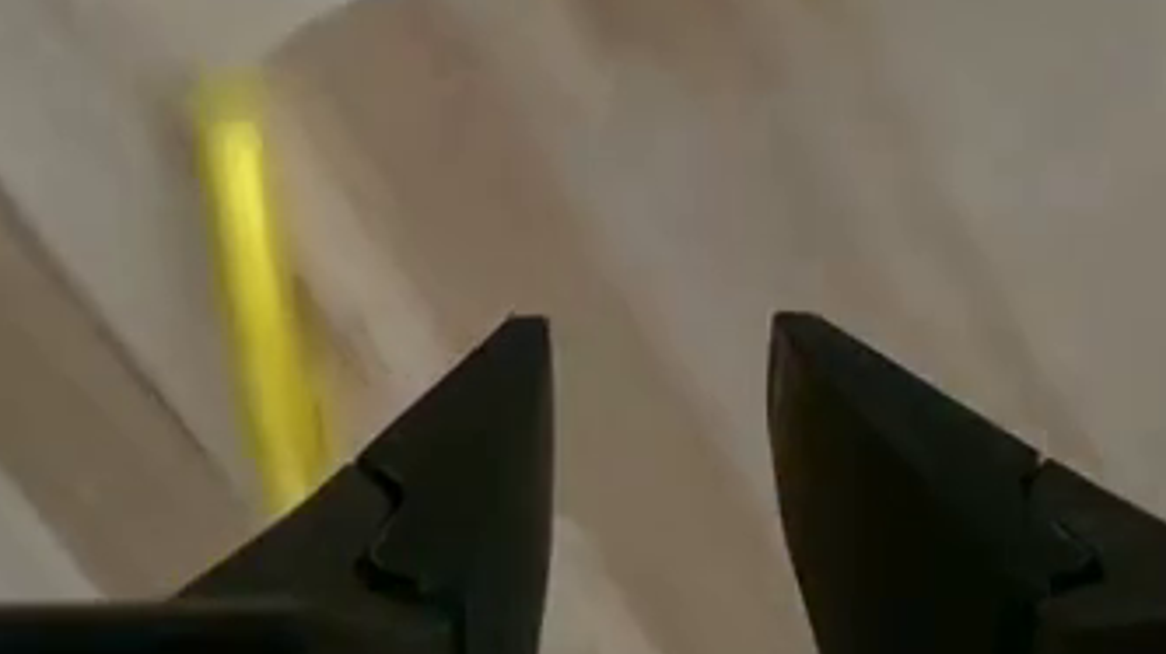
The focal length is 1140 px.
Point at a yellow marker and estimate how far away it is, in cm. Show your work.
Location: (253, 323)
Endpoints: (217, 298), (300, 281)
Span in pixels = √((300 - 217)² + (298 - 281)²) = 85 px
Actual span ≈ 1.4 cm
Depth = focal length · actual span / span in pixels = 1140 · 1.4 / 85 = 18.8 cm
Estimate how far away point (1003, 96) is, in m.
0.169
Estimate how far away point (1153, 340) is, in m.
0.182
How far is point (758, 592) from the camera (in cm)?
21.7
